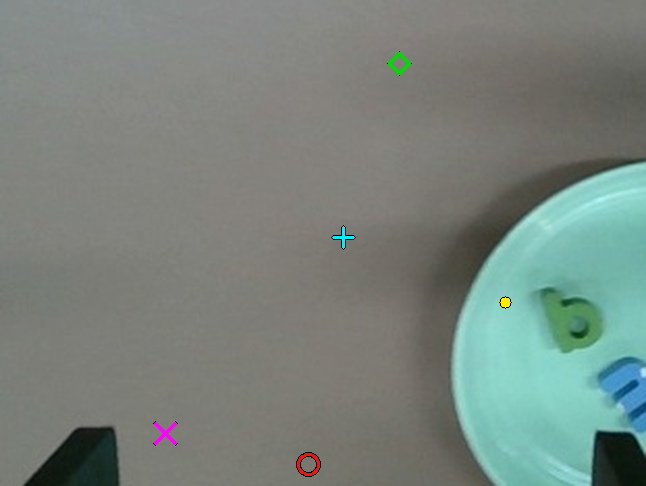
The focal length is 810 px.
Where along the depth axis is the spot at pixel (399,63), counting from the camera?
37.3 centimeters
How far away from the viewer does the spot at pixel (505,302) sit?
39.3 centimeters
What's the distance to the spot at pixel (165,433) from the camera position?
43.9 centimeters
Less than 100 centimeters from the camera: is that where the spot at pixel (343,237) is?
yes
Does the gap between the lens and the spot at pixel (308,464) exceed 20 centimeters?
yes
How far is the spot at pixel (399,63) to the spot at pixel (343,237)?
9.0 centimeters
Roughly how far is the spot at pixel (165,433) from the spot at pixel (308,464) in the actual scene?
7.6 centimeters
